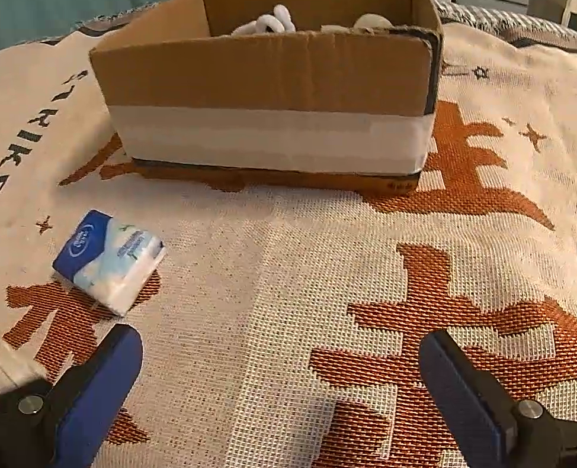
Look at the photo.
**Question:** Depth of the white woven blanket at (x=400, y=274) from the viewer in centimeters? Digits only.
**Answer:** 18.5

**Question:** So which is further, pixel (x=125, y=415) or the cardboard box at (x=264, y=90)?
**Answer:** cardboard box at (x=264, y=90)

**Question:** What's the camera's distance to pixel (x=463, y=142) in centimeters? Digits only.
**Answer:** 26.2

